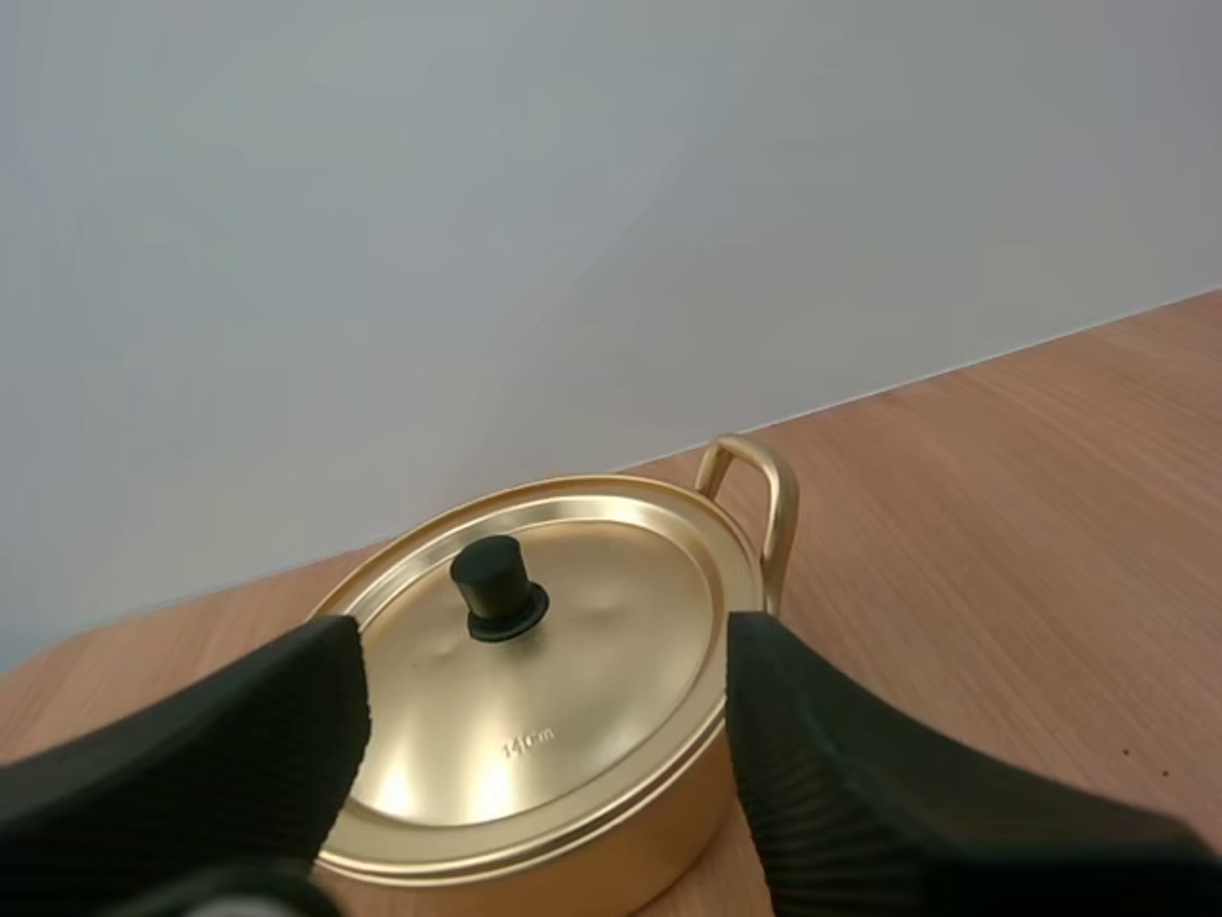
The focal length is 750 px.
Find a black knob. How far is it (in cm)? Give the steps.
Position in the image: (497, 585)
Opposite edges: (483, 537), (516, 635)
Apparent size = √((516 − 483)² + (635 − 537)²) = 103 px
True size ≈ 3.2 cm
Depth = focal length × true size ÷ apparent size = 750 × 3.2 ÷ 103 = 23.3 cm
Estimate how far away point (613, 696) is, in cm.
20.8
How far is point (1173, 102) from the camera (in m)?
0.393
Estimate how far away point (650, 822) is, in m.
0.188
